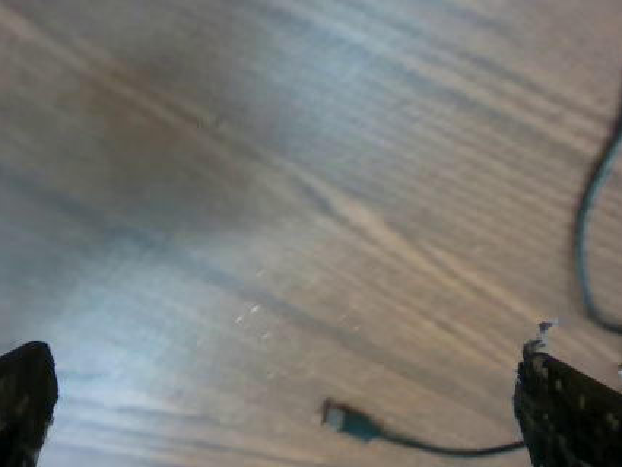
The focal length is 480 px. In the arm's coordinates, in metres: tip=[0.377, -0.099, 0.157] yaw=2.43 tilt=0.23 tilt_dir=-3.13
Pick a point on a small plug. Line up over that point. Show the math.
Small plug: at (346, 421)
Spot straight below the gripper: (235, 177)
Gap right in the picture ≈ 0.069 m
Gap up in the picture ≈ -0.169 m
Picture right, in the arm's axes = (cos(yaw), sin(yaw)) = (cos(2.43), sin(2.43)) = (-0.757, 0.653)
Picture up, in the arm's axes = (-sin(yaw), cos(yaw)) = (-0.653, -0.757)
Move = gap right × picture right + gap up × picture up = 0.069 × (-0.757, 0.653) + (-0.169) × (-0.653, -0.757) = (0.058, 0.173) m
Target = tip + move = (0.377, -0.099) + (0.058, 0.173) = (0.435, 0.074) m
Distance to move = √(0.058² + 0.173²) = 0.182 m
Lined up before moving (within 0.02 m)? 0.182 ≥ 0.02, so no
